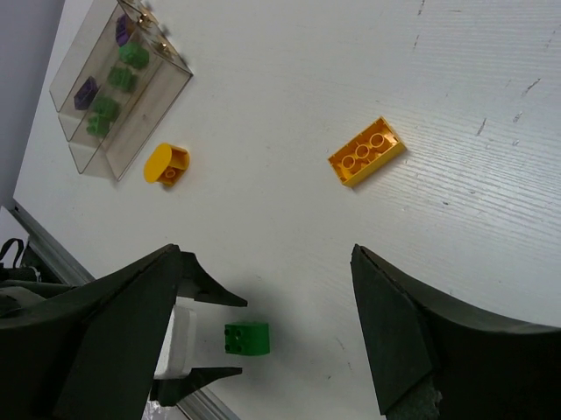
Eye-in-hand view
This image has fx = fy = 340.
If you slide a sheet of paper down over the printed photo from its top edge, which of the green lego located at (246, 337) or the orange lego located at (377, 144) gets hidden first?

the orange lego

If a cloth were dragged sideways across the view toward the left, which would be the final one it met, the orange lego located at (377, 144) or the green lego located at (246, 337)?

the green lego

If the photo were cut along a vertical line running between the green lego located at (246, 337) and the orange lego located at (377, 144), which piece would hold the orange lego located at (377, 144), the left or right one?

right

